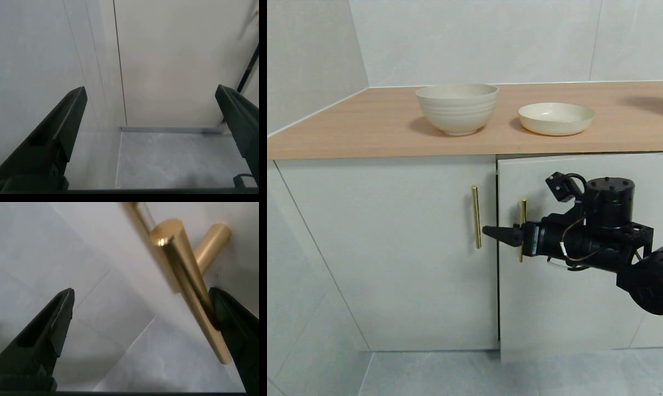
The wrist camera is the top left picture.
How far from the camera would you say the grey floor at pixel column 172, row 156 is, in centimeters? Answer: ~75.4 cm.
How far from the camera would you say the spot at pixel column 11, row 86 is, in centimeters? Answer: ~14.7 cm.
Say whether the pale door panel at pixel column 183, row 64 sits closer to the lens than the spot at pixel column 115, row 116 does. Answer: Yes.
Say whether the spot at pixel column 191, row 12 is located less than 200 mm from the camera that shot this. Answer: No.
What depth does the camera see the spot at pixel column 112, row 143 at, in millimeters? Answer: ~587 mm.
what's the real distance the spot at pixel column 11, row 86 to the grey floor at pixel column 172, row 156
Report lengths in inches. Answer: ~28.4 in.
